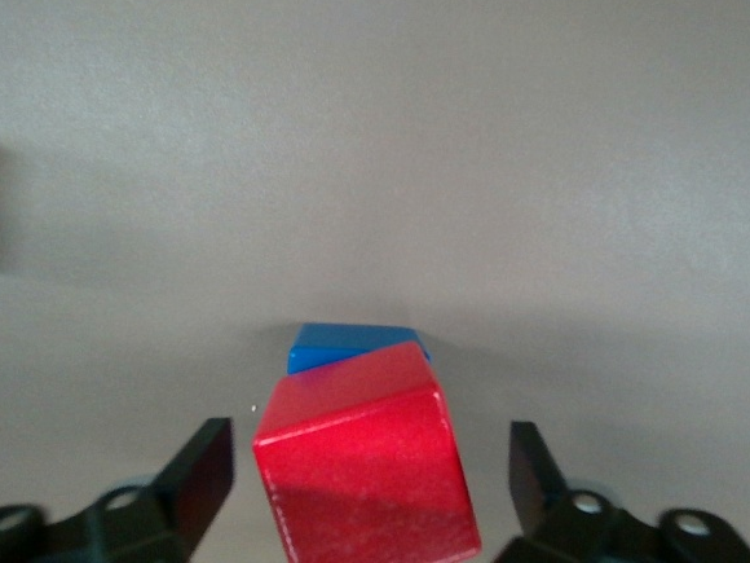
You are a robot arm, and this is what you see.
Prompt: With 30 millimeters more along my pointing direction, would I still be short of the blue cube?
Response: No.

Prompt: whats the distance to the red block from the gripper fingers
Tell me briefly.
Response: Estimated at 39 millimeters.

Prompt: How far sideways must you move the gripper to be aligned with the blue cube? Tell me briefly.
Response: 21 millimeters to the left or so.

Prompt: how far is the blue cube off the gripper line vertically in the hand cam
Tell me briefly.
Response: 25 millimeters up in the tool frame.

